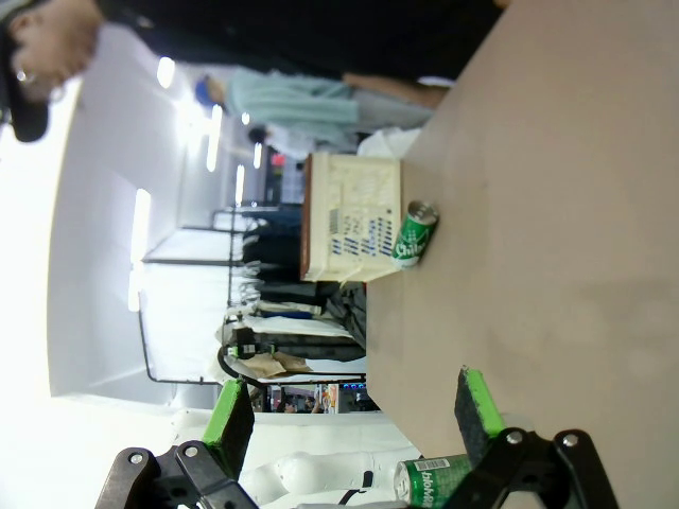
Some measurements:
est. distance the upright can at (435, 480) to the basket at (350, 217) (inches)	23.1
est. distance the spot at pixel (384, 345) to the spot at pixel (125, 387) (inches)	96.9
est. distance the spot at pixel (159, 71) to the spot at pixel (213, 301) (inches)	98.3
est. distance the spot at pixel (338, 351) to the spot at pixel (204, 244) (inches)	47.3
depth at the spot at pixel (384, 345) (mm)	965
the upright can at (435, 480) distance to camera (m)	0.305
